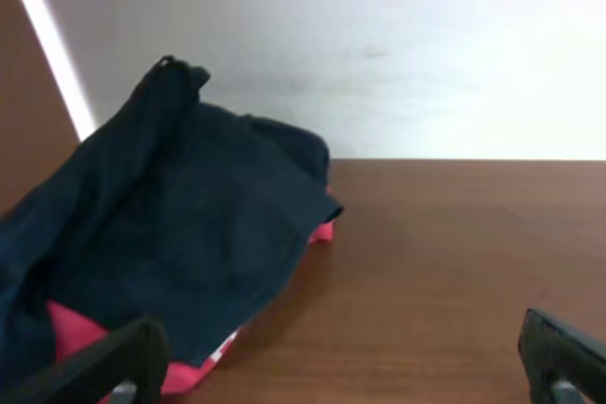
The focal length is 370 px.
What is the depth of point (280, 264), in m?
0.29
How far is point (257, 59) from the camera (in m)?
0.57
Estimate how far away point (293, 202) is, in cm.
29.2
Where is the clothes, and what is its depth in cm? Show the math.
Location: (177, 224)
Opposite edges: (58, 170), (221, 343)
Apparent size = sqrt((221 - 58)^2 + (343 - 170)^2) = 238 px
Physical size: about 19.1 cm
Depth = focal length * physical size / apparent size = 370 * 19.1 / 238 = 29.7 cm
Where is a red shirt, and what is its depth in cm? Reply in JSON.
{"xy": [81, 330], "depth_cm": 25.1}
